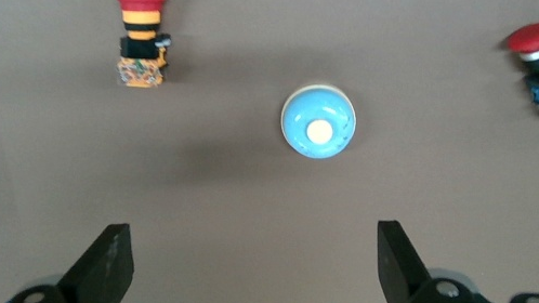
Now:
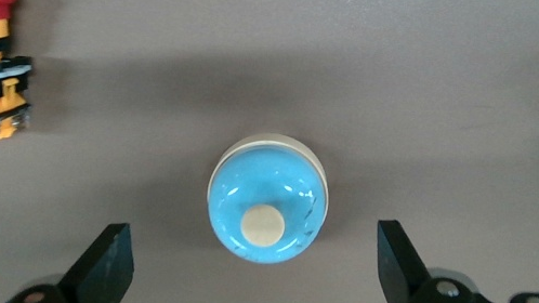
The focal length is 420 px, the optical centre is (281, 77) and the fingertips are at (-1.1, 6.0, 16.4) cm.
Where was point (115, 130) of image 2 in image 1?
[221, 80]
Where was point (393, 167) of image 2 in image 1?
[394, 103]
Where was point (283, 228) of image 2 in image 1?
[331, 133]
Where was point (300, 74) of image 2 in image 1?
[338, 45]
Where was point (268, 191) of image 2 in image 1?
[321, 113]
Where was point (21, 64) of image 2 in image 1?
[167, 38]
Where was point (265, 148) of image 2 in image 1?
[318, 89]
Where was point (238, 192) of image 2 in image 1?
[304, 113]
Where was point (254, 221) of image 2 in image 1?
[315, 129]
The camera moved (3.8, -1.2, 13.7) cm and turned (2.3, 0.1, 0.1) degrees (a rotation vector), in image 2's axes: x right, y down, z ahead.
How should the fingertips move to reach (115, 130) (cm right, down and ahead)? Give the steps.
Same point in image 1: (221, 80)
Lens distortion: small
Corrected for the turn = (221, 80) rotated by (-2.3, -0.1, -0.1) degrees = (220, 97)
Disparity in x = 220 − 115 = 105 px
Pixels from centre = 220 − 281 = -61 px
Depth = (focal length × move right − pixels from centre × move ahead) ÷ disparity = (420 × 3.8 − (-61) × 13.7) ÷ 105 = (1596 − (-835.7)) ÷ 105 = 2431.7 ÷ 105 = 23.2 cm
Right of the camera = (x − centre x) × depth ÷ focal length = (115 − 281) × 23.2 ÷ 420 = -9.2 cm
Down from the camera = (y − centre y) × depth ÷ focal length = (130 − 77) × 23.2 ÷ 420 = 2.9 cm
From the fingertips = (right, down, depth) − fingertips = (-9.2, 2.9, 23.2) − (-1.1, 6.0, 16.4) = (-8.1, -3.1, 6.8) cm
Between the fingers? no
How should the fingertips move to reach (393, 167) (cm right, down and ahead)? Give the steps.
Same point in image 1: (394, 103)
Lens distortion: small
Corrected for the turn = (394, 103) rotated by (-2.3, -0.1, -0.1) degrees = (394, 120)
Disparity in y = 120 − 167 = -47 px
Pixels from centre = 120 − 77 = 43 px
Depth = (focal length × move down − pixels from centre × move ahead) ÷ disparity = (420 × (-1.2) − 43 × 13.7) ÷ (-47) = (-504 − 589.1) ÷ (-47) = -1093.1 ÷ (-47) = 23.3 cm
Right of the camera = (x − centre x) × depth ÷ focal length = (393 − 281) × 23.3 ÷ 420 = 6.2 cm
Down from the camera = (y − centre y) × depth ÷ focal length = (167 − 77) × 23.3 ÷ 420 = 5.0 cm
From the fingertips = (right, down, depth) − fingertips = (6.2, 5.0, 23.3) − (-1.1, 6.0, 16.4) = (7.3, -1.0, 6.9) cm
Between the fingers? no
